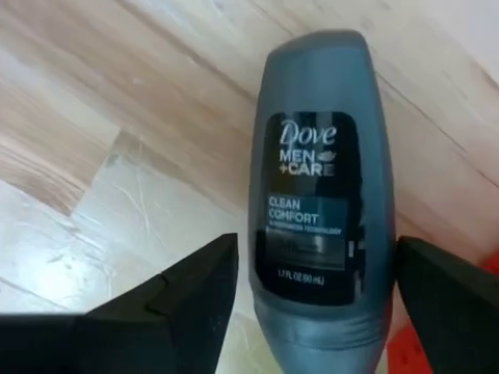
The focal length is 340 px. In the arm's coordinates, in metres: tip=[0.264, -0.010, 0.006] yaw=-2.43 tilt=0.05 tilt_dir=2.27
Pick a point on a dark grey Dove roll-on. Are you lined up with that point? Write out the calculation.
Dark grey Dove roll-on: pixel (313, 177)
Spot straight below the gripper: (317, 245)
Gap right in the image ≈ -0.003 m
Gap up in the image ≈ 0.027 m
Image right, in the arm's axes = (cos(yaw), sin(yaw)) = (cos(-2.43), sin(-2.43)) = (-0.757, -0.653)
Image up, in the arm's axes = (-sin(yaw), cos(yaw)) = (0.653, -0.757)
Move = gap right × image right + gap up × image up = -0.003 × (-0.757, -0.653) + 0.027 × (0.653, -0.757) = (0.020, -0.018) m
New position = tip + move = (0.264, -0.010) + (0.020, -0.018) = (0.284, -0.028) m
Distance to move = √(0.020² + (-0.018)²) = 0.027 m
Lined up (within 0.02 m)? 0.027 ≥ 0.02, so no
